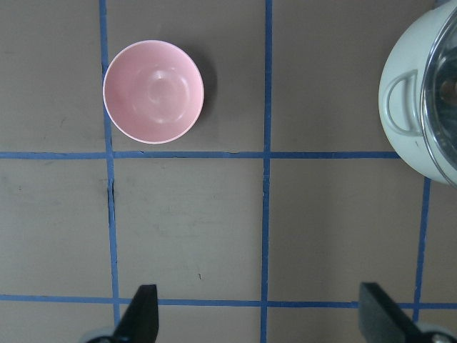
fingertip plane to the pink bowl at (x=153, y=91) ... 0.34 m
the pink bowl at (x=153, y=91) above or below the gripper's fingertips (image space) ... above
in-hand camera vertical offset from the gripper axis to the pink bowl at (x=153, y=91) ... up by 0.14 m
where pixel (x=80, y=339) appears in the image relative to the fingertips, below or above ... below
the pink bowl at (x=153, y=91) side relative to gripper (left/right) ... left
